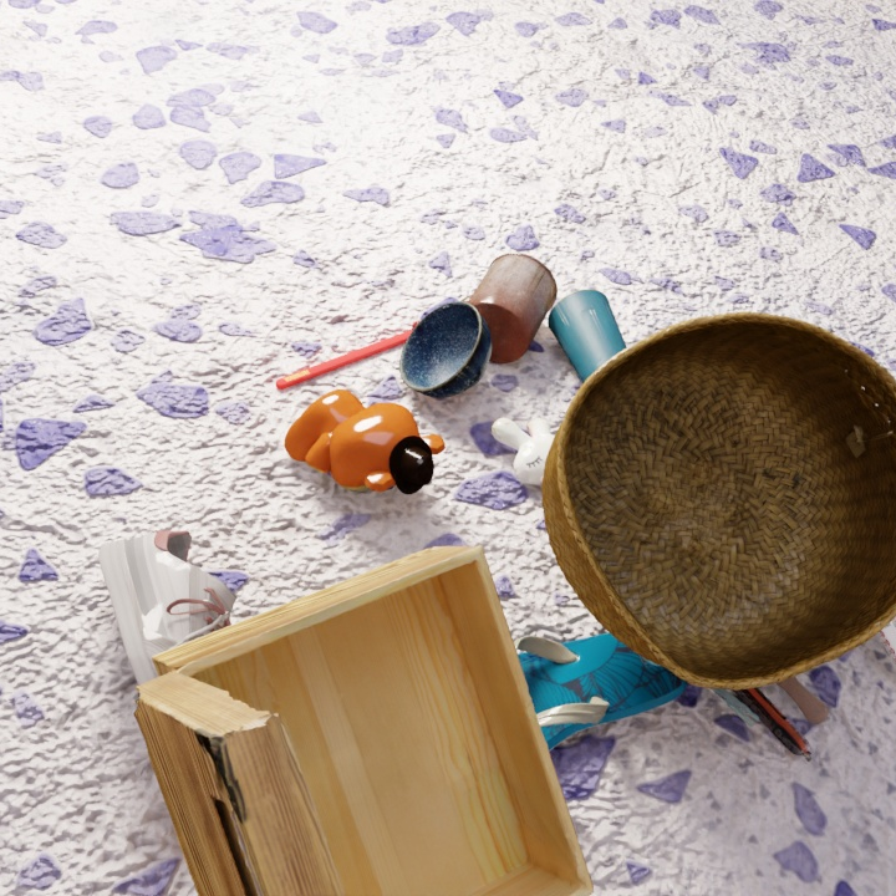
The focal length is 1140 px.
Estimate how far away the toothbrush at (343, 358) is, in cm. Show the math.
Opposite edges: (275, 387), (410, 336)
Physical size parallel to the image plane ≈ 16.4 cm
Size in the image = √((410 - 275)² + (387 - 336)²) = 144 px
Depth = focal length × physical size / size in the image = 1140 × 16.4 / 144 = 129.8 cm
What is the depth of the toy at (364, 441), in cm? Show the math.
Opposite edges: (293, 421), (432, 478)
Physical size parallel to the image plane ≈ 15.1 cm
Size in the image = √((432 - 293)² + (478 - 421)²) = 150 px
Depth = focal length × physical size / size in the image = 1140 × 15.1 / 150 = 114.8 cm
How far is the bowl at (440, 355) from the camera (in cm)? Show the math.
Opposite edges: (445, 303), (445, 398)
Physical size parallel to the image plane ≈ 10.6 cm
Size in the image = 398 - 303 = 95 px
Depth = focal length × physical size / size in the image = 1140 × 10.6 / 95 = 127.2 cm
